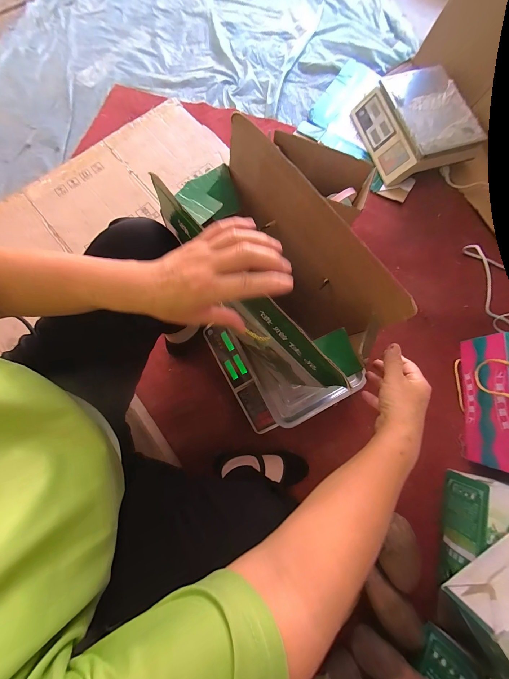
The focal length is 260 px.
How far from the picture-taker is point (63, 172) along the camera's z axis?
856mm

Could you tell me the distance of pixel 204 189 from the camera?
385 mm

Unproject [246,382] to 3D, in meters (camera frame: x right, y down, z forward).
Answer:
(-0.020, 0.113, 0.676)

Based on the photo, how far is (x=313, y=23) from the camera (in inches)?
42.27

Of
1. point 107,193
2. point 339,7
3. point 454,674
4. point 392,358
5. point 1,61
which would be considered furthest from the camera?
point 339,7

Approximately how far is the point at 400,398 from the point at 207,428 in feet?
1.791

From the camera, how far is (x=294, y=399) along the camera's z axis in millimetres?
626

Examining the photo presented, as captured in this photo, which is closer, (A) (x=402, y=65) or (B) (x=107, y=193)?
(B) (x=107, y=193)

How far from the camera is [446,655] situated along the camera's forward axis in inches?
20.86

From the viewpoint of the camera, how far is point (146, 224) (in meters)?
0.359

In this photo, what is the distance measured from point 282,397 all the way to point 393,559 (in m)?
0.443

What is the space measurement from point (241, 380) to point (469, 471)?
2.147 ft

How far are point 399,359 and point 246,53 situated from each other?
1.389 meters

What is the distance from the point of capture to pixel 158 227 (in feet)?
1.204

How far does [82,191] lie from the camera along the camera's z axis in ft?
2.751

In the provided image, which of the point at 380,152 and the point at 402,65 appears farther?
the point at 402,65

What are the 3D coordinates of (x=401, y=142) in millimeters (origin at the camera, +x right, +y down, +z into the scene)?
(485, -651, 850)

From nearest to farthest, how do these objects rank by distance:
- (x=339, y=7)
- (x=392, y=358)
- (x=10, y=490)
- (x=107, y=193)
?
(x=10, y=490) < (x=392, y=358) < (x=107, y=193) < (x=339, y=7)

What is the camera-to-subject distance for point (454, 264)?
33.51 inches

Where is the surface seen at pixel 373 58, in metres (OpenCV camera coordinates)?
(0.466, -1.100, 1.005)

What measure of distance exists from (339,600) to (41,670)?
0.599 feet

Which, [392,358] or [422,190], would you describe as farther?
[422,190]

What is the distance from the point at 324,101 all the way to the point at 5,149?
3.797 feet
